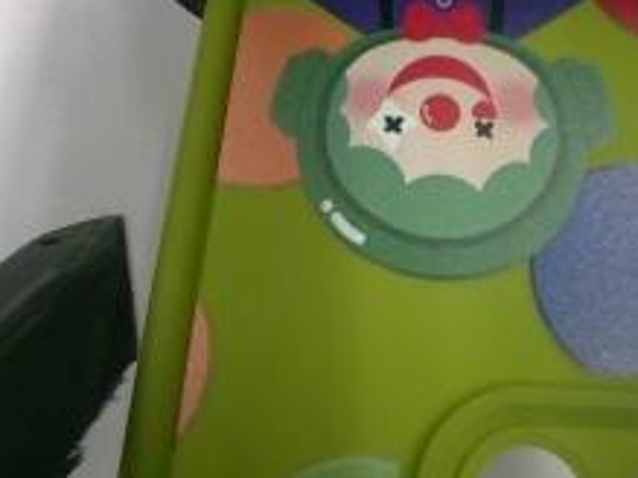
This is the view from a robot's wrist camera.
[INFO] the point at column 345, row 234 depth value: 8.5 centimeters
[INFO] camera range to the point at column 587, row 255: 8.0 centimeters
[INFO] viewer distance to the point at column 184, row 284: 8.5 centimeters
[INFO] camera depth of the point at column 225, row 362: 8.2 centimeters
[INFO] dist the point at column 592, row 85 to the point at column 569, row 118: 0.6 centimeters
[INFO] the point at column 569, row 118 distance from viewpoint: 8.6 centimeters
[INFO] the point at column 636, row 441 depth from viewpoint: 7.3 centimeters
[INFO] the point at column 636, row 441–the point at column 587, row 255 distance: 2.3 centimeters
